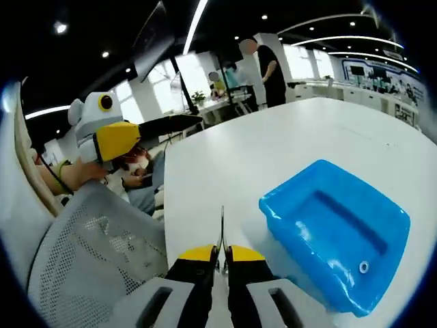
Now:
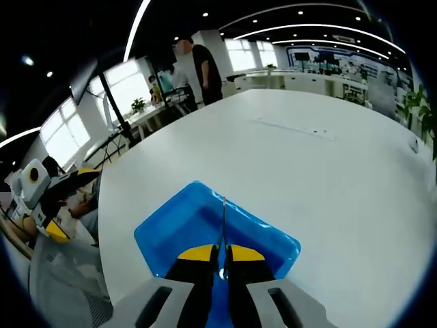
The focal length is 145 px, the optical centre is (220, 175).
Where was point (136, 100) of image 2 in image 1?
[197, 93]
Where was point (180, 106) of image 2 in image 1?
[243, 104]
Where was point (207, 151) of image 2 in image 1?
[301, 143]
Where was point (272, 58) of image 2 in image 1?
[329, 69]
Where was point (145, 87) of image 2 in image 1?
[206, 82]
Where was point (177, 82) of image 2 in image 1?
[241, 80]
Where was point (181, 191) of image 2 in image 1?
[309, 167]
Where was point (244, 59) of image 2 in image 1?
[302, 67]
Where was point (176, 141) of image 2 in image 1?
[260, 130]
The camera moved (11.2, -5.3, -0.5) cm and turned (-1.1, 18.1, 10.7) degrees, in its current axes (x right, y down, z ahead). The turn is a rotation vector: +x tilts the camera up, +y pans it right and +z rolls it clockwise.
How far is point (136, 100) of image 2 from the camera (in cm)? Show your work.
Match in image 1: (197, 93)
Lens distortion: too large to triangulate
Depth by eye: about 228.8 cm
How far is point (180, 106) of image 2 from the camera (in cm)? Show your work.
Match in image 1: (243, 104)
Lens distortion: too large to triangulate
Depth by eye: about 197.9 cm
